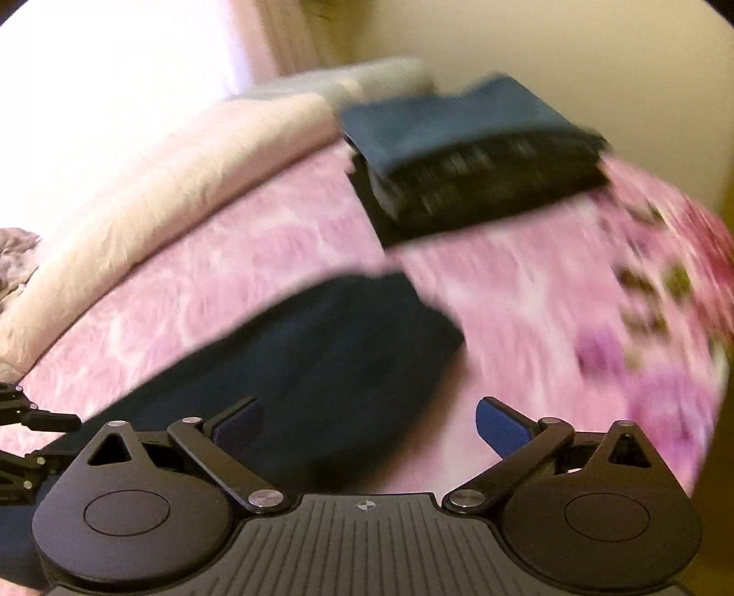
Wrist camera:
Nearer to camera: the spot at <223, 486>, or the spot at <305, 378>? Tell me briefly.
The spot at <223, 486>, it seems.
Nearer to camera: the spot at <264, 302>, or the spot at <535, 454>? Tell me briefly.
The spot at <535, 454>, it seems.
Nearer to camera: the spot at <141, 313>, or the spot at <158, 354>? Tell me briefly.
The spot at <158, 354>, it seems.
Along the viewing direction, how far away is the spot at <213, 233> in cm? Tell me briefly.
The depth is 55.0 cm.
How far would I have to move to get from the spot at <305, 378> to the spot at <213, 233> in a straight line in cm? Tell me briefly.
About 38.3 cm, straight-line.
